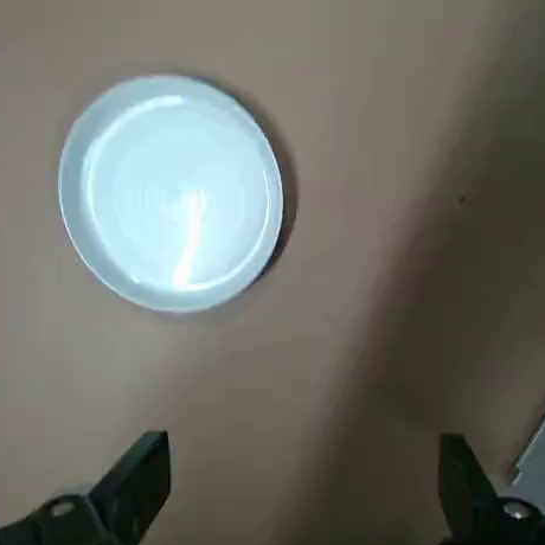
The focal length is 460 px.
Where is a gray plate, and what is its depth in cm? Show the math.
Position in the image: (170, 193)
Edge pixels: (171, 76), (171, 312)
Span in pixels = 312 - 76 = 236 px
Actual span ~ 18.7 cm
Distance from the camera = focal length * actual span / span in pixels = 460 * 18.7 / 236 = 36.4 cm
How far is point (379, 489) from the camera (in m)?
0.437
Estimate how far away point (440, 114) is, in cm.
36.0
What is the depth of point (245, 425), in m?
0.430
